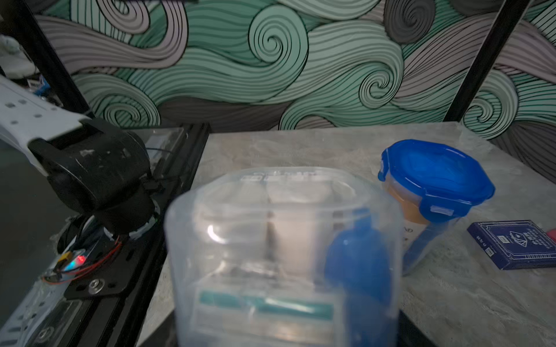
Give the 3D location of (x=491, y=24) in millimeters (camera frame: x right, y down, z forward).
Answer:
(505, -333, 472)

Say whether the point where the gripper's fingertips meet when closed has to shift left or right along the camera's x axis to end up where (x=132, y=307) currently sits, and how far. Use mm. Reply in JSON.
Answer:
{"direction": "left", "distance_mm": 179}

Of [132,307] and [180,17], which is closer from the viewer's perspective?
[132,307]

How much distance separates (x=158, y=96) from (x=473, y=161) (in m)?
0.624

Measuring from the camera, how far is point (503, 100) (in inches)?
18.68

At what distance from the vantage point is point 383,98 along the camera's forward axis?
0.563m

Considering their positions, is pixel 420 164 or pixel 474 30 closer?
pixel 420 164

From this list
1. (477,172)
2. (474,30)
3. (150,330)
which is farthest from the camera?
(474,30)

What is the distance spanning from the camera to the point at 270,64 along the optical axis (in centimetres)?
48.4

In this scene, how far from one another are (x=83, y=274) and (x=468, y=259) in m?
0.518

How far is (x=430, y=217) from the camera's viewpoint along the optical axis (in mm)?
180

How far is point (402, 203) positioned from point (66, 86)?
714 mm

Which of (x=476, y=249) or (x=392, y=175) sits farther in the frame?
(x=476, y=249)

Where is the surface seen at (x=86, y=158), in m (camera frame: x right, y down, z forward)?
(-0.196, -0.012, 0.194)

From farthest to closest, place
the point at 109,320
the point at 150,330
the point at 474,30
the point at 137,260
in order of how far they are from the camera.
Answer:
1. the point at 474,30
2. the point at 137,260
3. the point at 109,320
4. the point at 150,330

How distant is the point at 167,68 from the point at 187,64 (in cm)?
4.9

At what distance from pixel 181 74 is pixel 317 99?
1.157 ft

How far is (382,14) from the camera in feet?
1.457

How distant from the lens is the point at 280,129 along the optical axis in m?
0.589

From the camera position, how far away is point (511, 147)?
0.462 meters

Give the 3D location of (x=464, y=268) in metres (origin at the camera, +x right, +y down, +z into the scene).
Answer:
(0.253, 0.127, 0.272)

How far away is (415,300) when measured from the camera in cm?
24.1

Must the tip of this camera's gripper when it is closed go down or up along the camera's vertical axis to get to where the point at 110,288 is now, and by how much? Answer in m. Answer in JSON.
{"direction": "down", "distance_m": 0.082}

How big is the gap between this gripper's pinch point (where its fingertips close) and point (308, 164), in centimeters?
35.9

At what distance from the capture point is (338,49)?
47.9 centimetres

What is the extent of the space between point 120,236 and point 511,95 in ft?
2.739

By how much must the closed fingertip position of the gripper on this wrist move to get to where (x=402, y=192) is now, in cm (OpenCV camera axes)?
(11.1, -3.3, 8.8)
